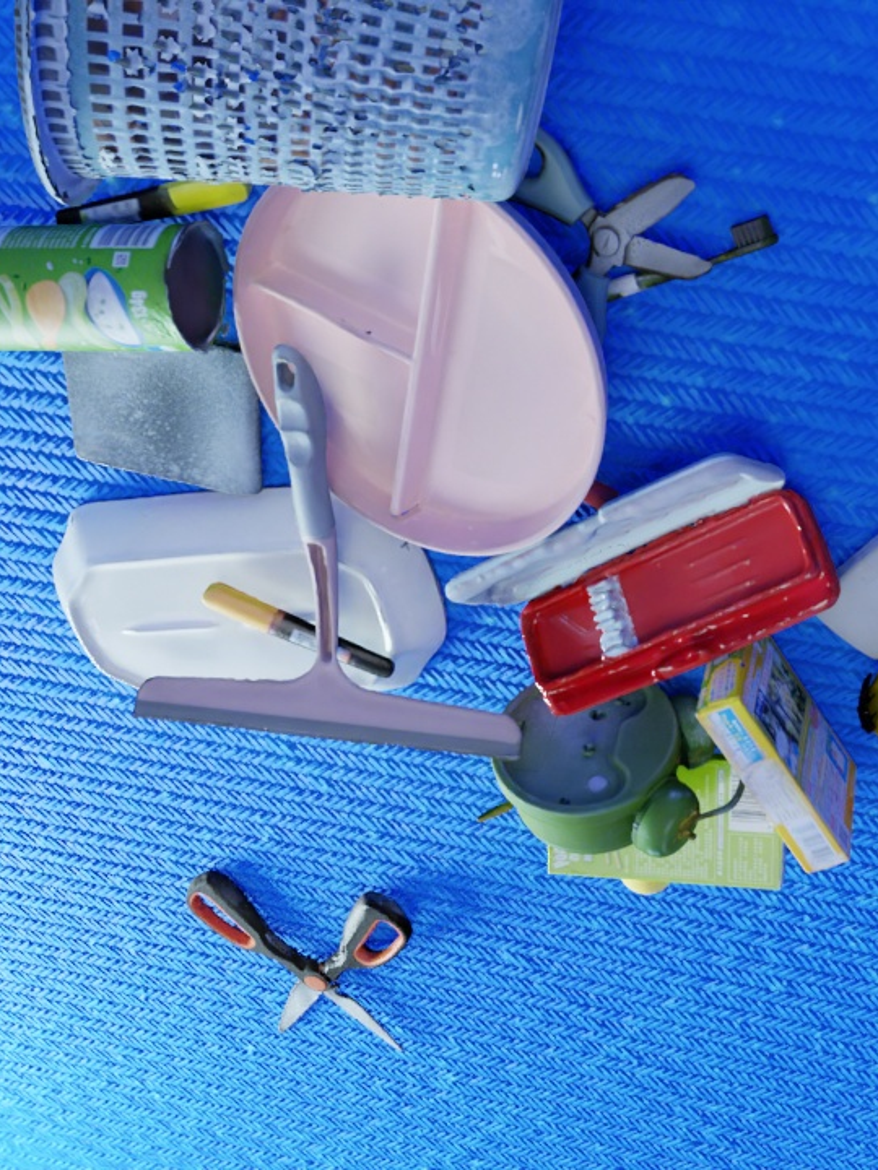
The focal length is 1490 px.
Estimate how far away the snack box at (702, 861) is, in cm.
97.2
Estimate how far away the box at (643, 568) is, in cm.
84.2
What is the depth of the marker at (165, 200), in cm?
80.2
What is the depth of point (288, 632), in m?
0.908
